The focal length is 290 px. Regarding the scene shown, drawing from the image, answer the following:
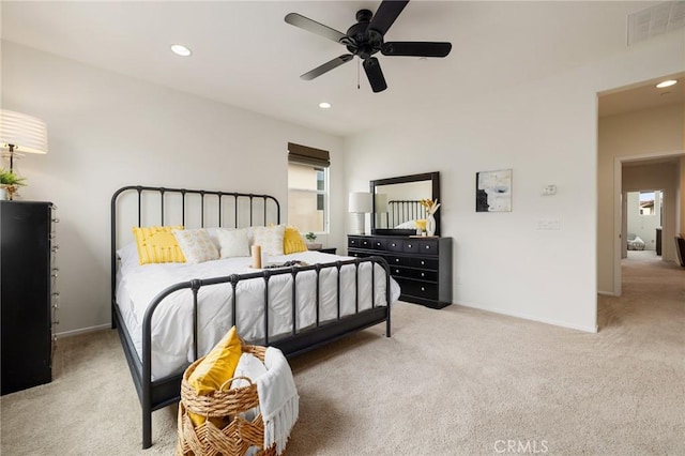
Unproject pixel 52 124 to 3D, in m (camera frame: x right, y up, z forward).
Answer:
(-2.80, 1.00, 2.77)

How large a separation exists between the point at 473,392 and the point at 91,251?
3.75 meters

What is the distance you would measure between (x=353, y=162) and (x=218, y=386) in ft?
15.1

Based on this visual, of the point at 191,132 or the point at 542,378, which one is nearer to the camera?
the point at 542,378

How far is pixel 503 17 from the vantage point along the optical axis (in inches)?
88.7

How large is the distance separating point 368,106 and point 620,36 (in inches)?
102

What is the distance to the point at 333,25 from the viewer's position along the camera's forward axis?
2352mm

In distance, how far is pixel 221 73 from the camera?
10.2ft

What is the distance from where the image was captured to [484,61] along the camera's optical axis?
9.54ft

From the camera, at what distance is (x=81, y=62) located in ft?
9.58

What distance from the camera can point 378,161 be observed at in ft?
16.4

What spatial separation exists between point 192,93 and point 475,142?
3740 mm

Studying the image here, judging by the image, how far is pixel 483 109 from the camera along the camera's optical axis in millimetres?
3795

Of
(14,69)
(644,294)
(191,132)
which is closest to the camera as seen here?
(14,69)

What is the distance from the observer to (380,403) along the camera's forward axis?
1.81 m

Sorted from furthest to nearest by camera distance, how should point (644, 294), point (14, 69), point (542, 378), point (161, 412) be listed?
point (644, 294) > point (14, 69) > point (542, 378) > point (161, 412)

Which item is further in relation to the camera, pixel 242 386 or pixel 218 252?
pixel 218 252

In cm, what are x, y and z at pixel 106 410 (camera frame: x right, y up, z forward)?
(-144, -111, 175)

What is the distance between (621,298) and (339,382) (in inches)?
182

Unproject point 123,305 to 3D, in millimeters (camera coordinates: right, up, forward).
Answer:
(-1748, -620, 2291)

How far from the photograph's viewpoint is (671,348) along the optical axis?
8.43 feet

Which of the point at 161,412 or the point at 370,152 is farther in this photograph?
the point at 370,152

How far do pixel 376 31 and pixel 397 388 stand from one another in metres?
2.47
